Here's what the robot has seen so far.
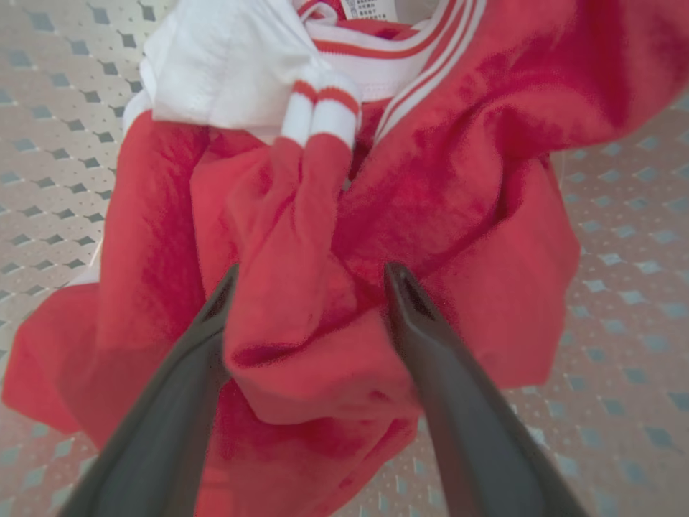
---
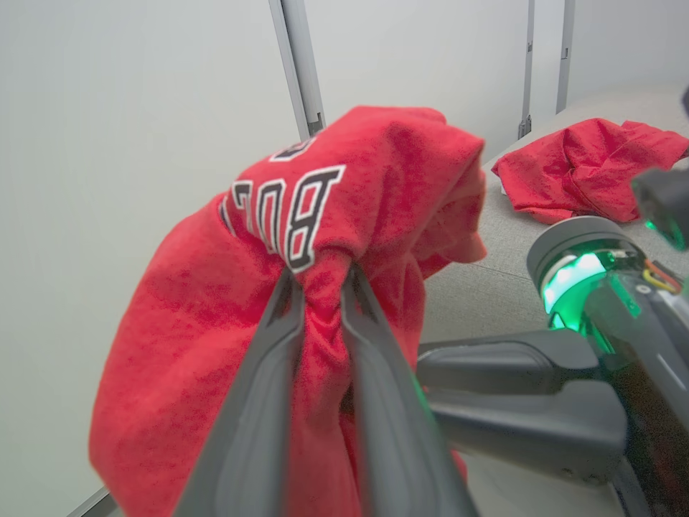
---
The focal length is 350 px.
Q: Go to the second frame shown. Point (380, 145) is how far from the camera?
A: 9 cm
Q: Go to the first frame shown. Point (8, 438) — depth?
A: 12 cm
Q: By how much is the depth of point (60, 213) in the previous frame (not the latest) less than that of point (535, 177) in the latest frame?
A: 32 cm
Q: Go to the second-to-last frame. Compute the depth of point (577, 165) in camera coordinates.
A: 15 cm
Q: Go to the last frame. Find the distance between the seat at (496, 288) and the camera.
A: 44 cm
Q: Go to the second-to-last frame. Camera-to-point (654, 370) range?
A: 10 cm
